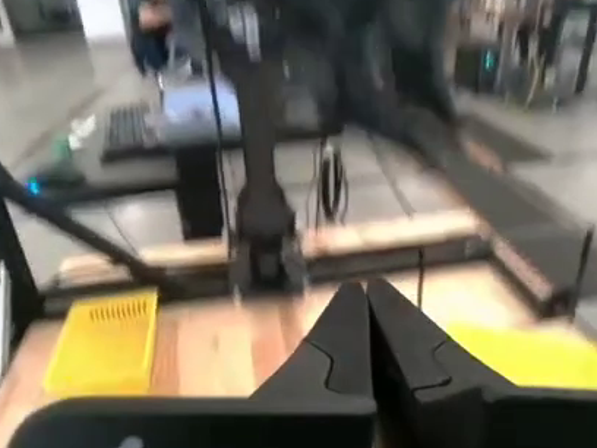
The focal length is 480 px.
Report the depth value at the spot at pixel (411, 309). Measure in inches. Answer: 3.4
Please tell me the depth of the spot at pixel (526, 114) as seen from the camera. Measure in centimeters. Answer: 427.7
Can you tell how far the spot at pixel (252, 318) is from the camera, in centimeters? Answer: 70.6
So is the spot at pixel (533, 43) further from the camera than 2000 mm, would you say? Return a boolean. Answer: True
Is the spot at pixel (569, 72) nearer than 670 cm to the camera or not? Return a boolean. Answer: True
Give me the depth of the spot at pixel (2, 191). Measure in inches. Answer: 25.0
